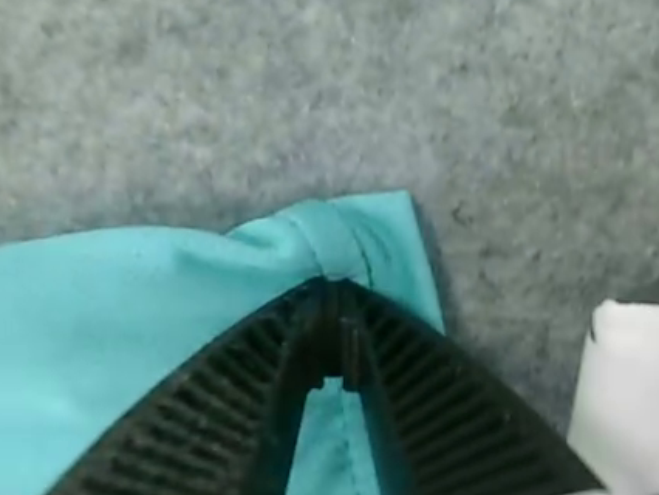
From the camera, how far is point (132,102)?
Around 11.8 centimeters.
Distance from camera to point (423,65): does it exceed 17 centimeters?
No.
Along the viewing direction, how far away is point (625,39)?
The camera is 10.8 centimeters from point (625,39).
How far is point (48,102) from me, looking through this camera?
11.9 centimeters from the camera.
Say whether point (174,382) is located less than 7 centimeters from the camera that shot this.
No.
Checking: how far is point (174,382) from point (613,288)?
My estimate is 7.4 centimeters.
